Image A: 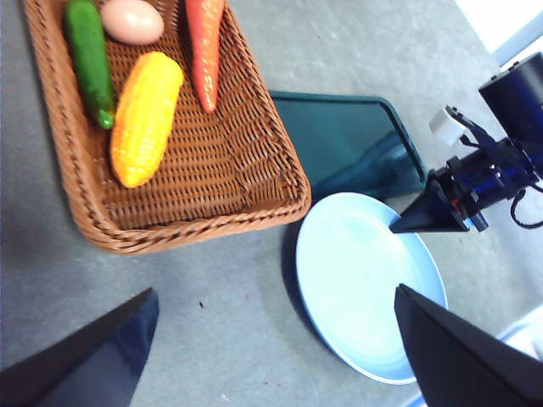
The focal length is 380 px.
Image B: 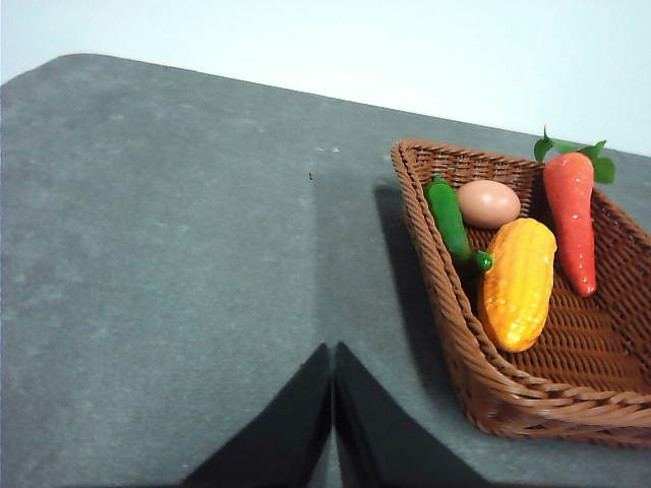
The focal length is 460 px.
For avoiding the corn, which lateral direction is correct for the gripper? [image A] right
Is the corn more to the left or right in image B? right
